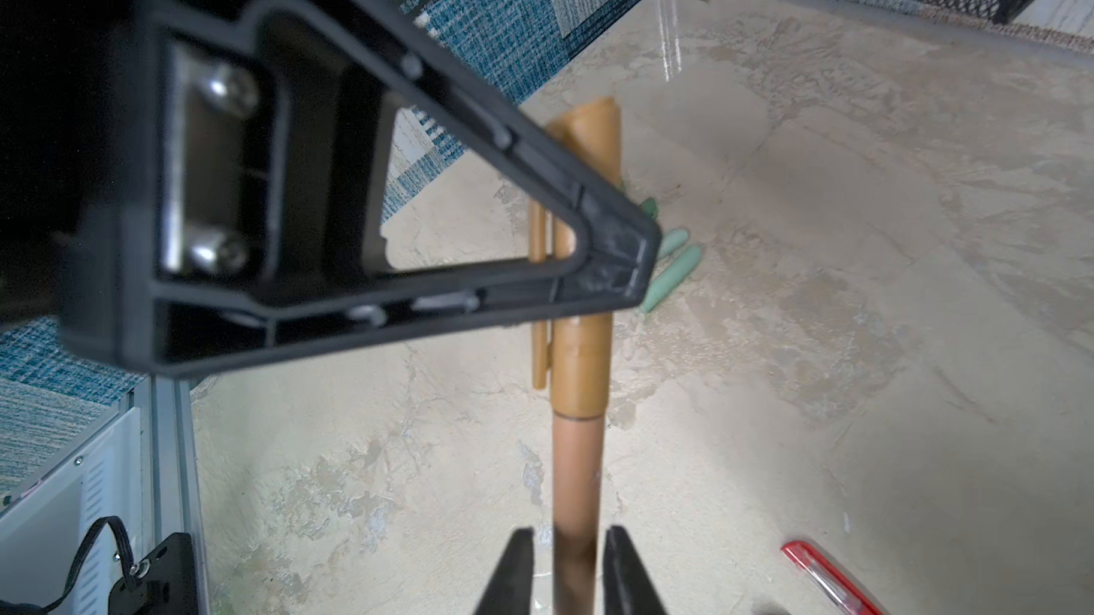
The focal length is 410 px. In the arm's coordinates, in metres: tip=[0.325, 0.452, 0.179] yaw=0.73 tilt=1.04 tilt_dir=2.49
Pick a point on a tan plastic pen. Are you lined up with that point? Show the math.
Tan plastic pen: at (581, 460)
Where the gripper would land if lowered vertically: (567, 556)
Error right in the picture ≈ 0.008 m
Error up in the picture ≈ 0.017 m
Picture right, in the arm's axes = (cos(yaw), sin(yaw)) = (cos(0.73), sin(0.73)) = (0.745, 0.667)
Picture up, in the arm's axes = (-sin(yaw), cos(yaw)) = (-0.667, 0.745)
Move = error right · picture right + error up · picture up = 0.008 · (0.745, 0.667) + 0.017 · (-0.667, 0.745) = (-0.005, 0.018) m
New position = tip + move = (0.325, 0.452) + (-0.005, 0.018) = (0.320, 0.470) m
Length of the move = √((-0.005)² + 0.018²) = 0.019 m
Lined up (within 0.02 m)? 0.019 < 0.02, so yes
